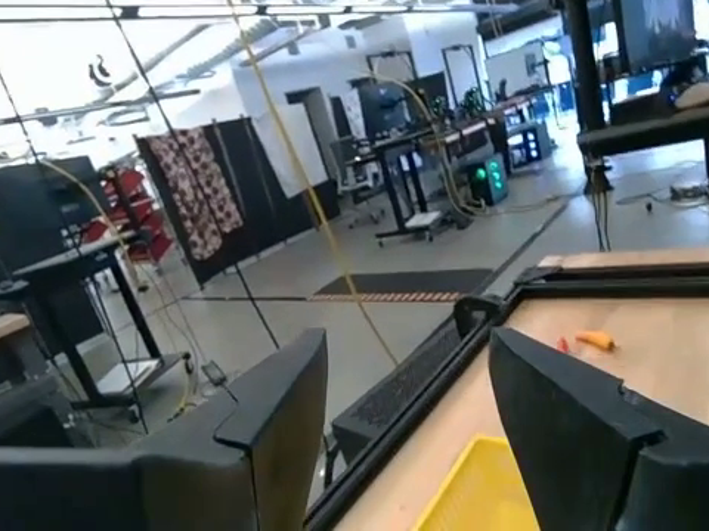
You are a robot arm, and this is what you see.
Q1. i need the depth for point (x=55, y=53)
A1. 4.48 metres

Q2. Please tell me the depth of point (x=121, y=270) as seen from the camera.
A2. 2.99 metres

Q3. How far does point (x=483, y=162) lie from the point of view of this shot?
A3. 4.68 metres

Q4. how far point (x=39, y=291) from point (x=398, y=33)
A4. 4.50 metres

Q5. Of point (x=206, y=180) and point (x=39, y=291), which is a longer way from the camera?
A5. Point (x=206, y=180)

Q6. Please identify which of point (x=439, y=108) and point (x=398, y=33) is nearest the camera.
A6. Point (x=439, y=108)

